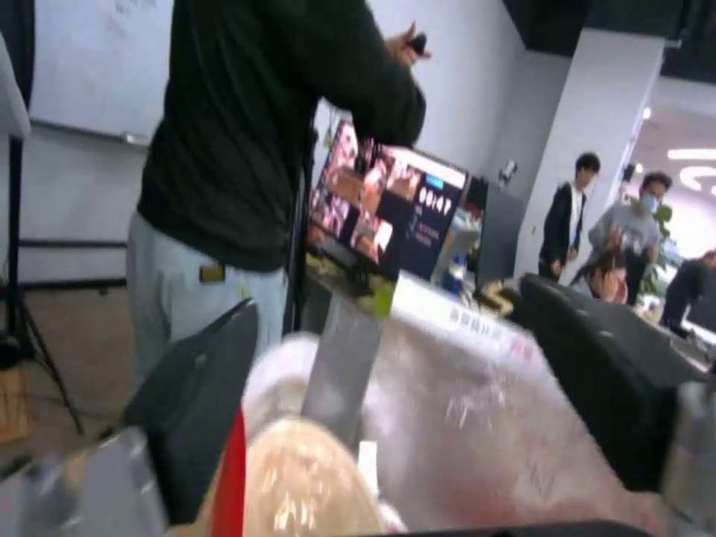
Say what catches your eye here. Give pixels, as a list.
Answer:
- silver foil (477,418)
- shallow beige paper bowl (306,478)

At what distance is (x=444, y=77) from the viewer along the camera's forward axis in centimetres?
384.8

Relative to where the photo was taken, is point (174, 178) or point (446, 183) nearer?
point (174, 178)

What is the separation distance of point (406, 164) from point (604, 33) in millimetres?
4566

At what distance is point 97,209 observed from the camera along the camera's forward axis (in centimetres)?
204.3

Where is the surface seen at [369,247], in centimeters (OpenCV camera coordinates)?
(4.3, -6.0, 127.1)

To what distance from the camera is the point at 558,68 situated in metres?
4.67

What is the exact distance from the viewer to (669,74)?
4.33m

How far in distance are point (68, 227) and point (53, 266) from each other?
0.19 meters

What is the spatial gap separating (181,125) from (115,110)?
62.43 inches

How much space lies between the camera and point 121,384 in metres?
1.63

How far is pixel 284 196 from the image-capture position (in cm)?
79.8

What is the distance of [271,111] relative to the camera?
0.71m

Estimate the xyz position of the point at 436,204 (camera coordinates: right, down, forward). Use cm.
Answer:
(25.3, -15.6, 115.7)

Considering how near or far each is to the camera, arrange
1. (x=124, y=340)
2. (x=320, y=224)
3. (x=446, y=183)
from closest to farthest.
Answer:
(x=446, y=183)
(x=320, y=224)
(x=124, y=340)

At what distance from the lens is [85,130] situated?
1.83 meters

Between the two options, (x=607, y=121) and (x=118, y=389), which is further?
(x=607, y=121)

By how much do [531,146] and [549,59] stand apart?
86.5 centimetres
